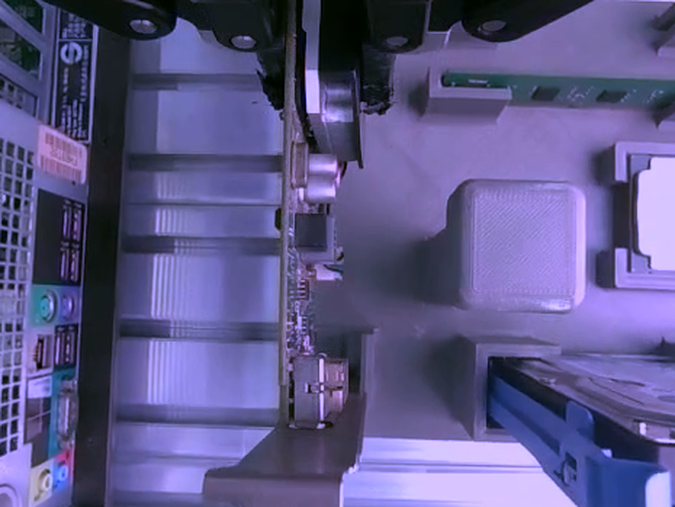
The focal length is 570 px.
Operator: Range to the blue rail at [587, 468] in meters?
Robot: 0.120
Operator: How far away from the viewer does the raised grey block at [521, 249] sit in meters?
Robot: 0.121
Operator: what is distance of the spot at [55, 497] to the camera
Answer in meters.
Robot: 0.237
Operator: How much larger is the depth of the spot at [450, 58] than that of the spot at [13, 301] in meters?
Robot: 0.057
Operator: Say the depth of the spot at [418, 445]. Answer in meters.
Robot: 0.263
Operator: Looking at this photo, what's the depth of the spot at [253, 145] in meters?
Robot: 0.277
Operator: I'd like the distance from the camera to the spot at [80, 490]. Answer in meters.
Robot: 0.249
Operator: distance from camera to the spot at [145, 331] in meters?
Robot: 0.271
